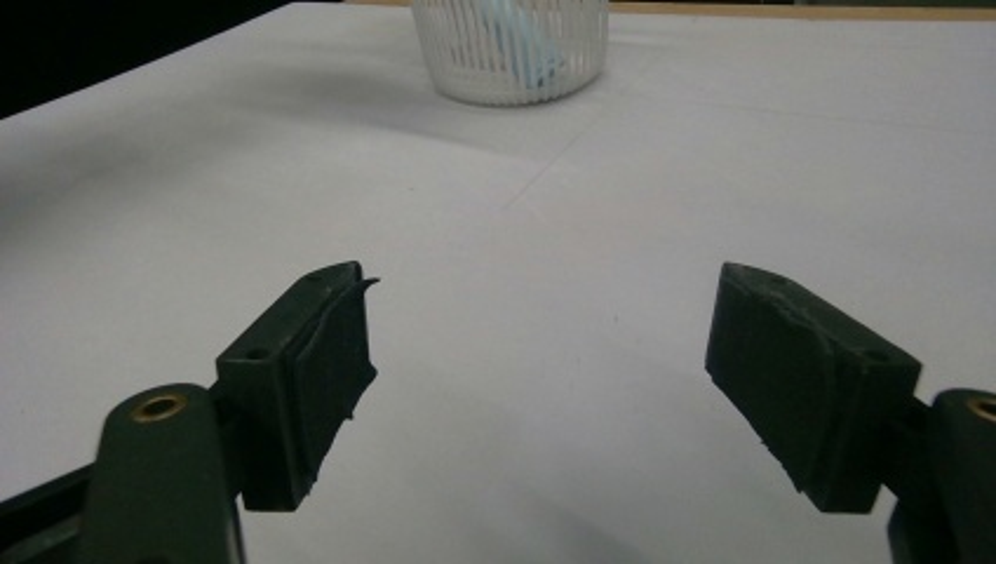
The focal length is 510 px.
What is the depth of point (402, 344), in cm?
18.9
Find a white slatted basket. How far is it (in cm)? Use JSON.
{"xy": [510, 45], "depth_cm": 29.2}
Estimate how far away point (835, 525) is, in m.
0.121
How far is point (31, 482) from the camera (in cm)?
16.8
